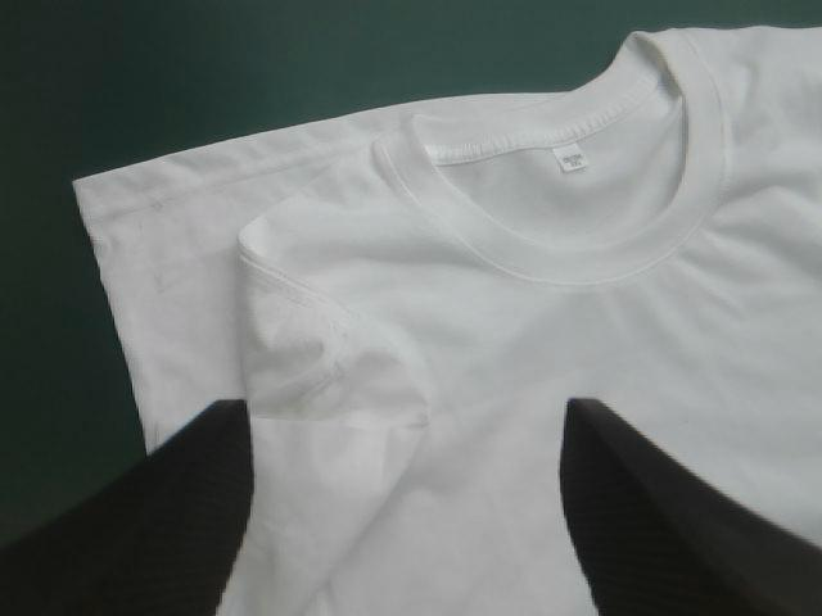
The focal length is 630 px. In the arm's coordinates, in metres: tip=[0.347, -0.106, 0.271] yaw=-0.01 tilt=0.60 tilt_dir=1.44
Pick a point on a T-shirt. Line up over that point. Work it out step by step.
T-shirt: at (609, 240)
Going straight down, the gripper lands at: (378, 432)
Offset right in the picture ≈ 0.123 m
Offset up in the picture ≈ 0.095 m
Picture right, in the arm's axes = (cos(yaw), sin(yaw)) = (cos(-0.01), sin(-0.01)) = (1.000, -0.010)
Picture up, in the arm's axes = (-sin(yaw), cos(yaw)) = (0.010, 1.000)
Move = offset right * picture right + offset up * picture up = 0.123 * (1.000, -0.010) + 0.095 * (0.010, 1.000) = (0.124, 0.094) m
New position = tip + move = (0.347, -0.106) + (0.124, 0.094) = (0.471, -0.012) m
Distance to move = sqrt(0.124^2 + 0.094^2) = 0.156 m
Already lined up (within 0.02 m)? 0.156 >= 0.02, so no
